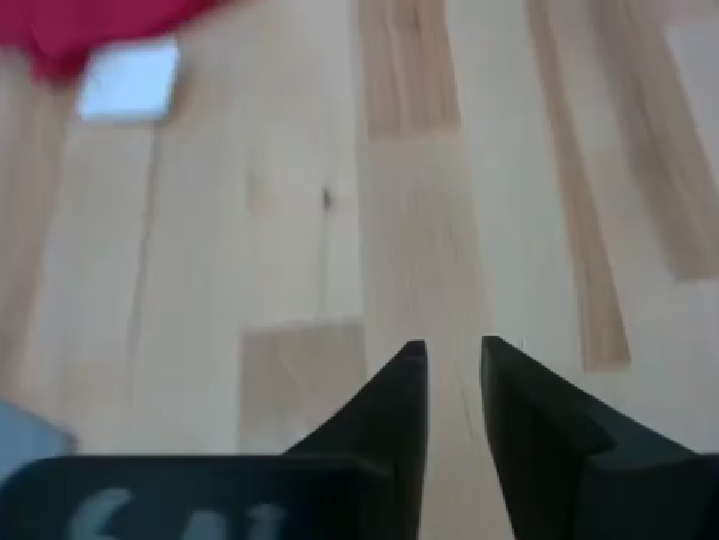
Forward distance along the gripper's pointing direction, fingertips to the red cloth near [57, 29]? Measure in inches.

6.1 in.

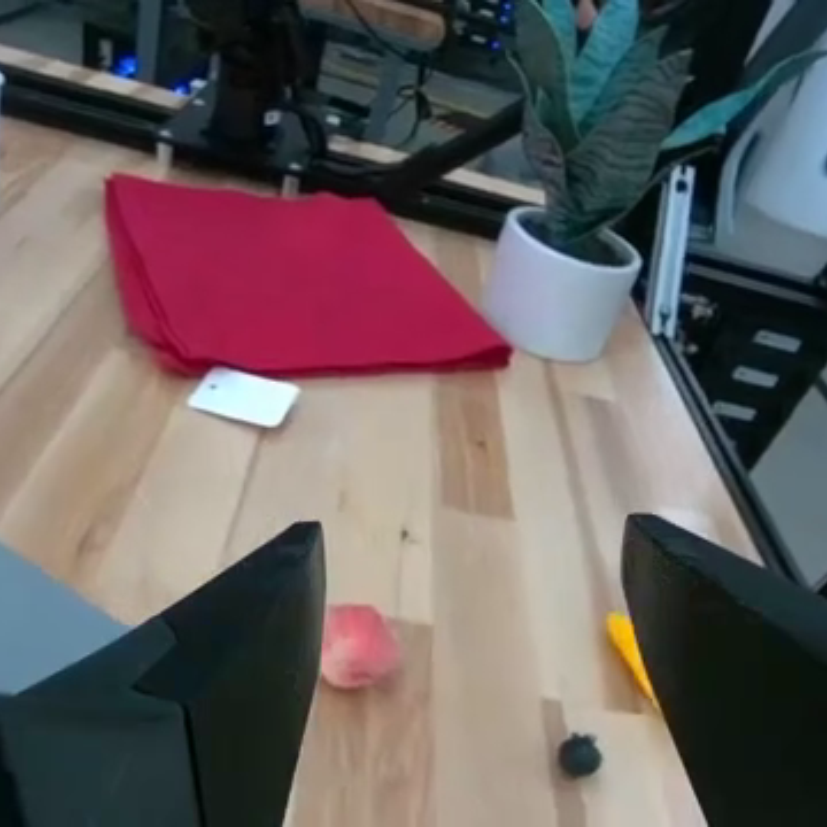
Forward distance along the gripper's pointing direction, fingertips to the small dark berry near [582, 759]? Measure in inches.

4.4 in.

